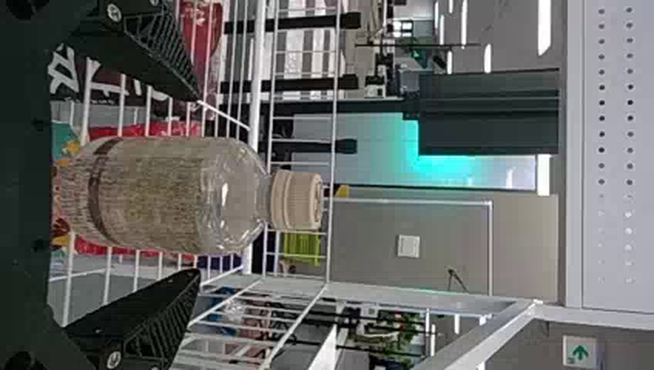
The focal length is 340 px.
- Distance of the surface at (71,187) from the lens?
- about 164mm
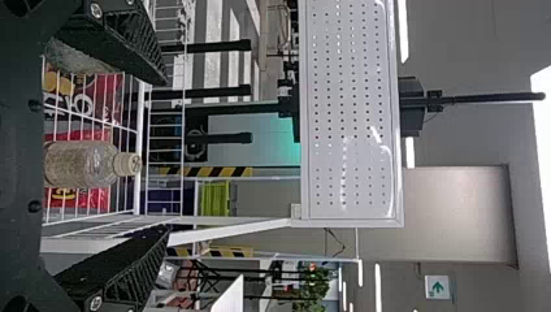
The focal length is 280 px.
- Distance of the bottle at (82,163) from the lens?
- about 346mm
